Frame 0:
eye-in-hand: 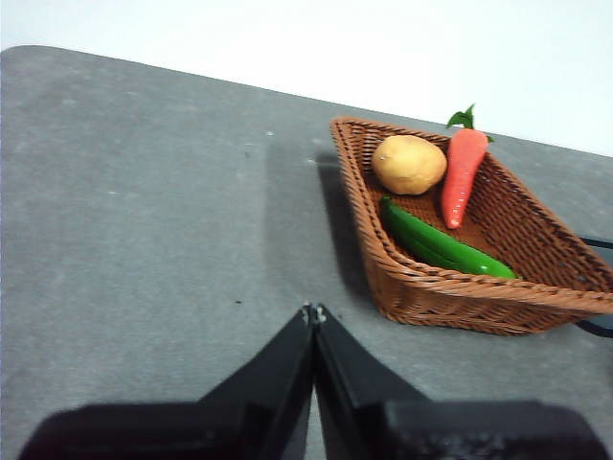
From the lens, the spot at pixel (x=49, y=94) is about 0.51 m away.
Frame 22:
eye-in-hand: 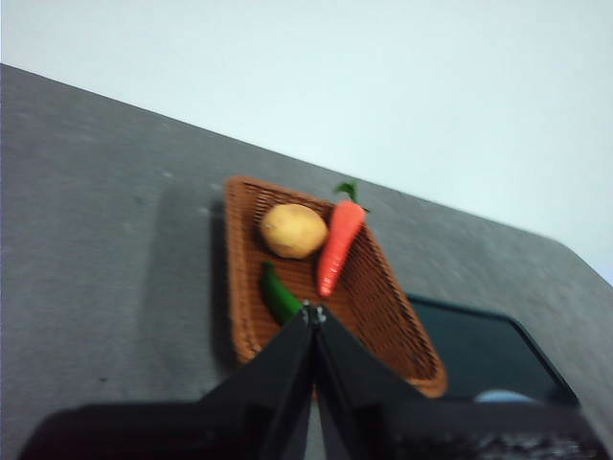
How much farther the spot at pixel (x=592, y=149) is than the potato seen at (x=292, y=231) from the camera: 0.49 m.
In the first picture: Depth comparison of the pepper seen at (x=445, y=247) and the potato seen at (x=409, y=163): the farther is the potato.
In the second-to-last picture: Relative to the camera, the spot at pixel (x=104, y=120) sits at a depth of 0.49 m.
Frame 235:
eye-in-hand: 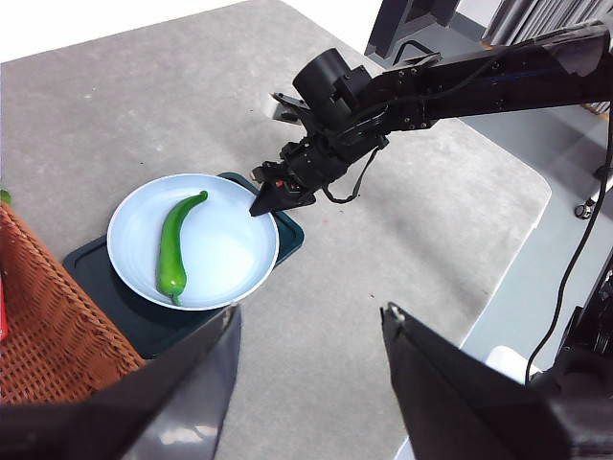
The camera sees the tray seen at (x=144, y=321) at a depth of 0.48 m.
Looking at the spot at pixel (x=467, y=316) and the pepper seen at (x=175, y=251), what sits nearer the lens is the pepper seen at (x=175, y=251).
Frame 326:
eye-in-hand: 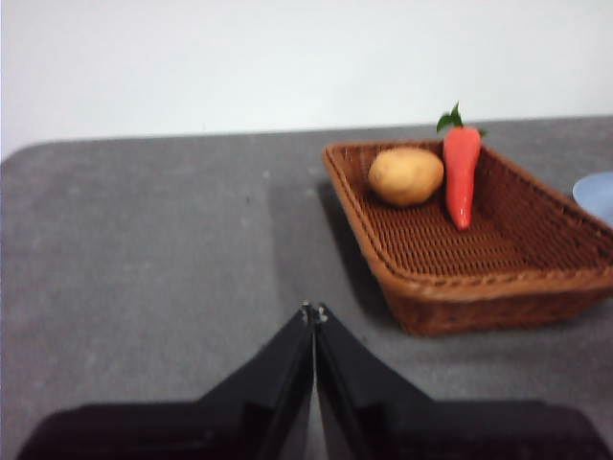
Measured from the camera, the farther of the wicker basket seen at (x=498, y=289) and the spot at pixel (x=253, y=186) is the spot at pixel (x=253, y=186).
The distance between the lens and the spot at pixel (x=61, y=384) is 0.28 m.
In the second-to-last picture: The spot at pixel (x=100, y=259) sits 0.51 m from the camera.
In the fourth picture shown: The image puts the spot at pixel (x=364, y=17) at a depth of 0.70 m.
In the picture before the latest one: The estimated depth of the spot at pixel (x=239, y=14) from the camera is 0.97 m.
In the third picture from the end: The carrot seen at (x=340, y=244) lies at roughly 0.52 m from the camera.
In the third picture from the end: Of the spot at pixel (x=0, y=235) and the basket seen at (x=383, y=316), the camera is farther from the basket seen at (x=383, y=316).
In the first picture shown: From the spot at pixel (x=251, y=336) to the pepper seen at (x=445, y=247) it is 0.17 m.
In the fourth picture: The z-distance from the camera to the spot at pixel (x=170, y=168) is 0.60 m.
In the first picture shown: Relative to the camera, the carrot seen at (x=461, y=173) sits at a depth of 0.46 m.
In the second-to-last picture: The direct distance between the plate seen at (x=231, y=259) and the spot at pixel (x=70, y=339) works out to 0.20 m.
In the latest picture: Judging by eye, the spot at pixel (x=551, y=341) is 0.32 m from the camera.
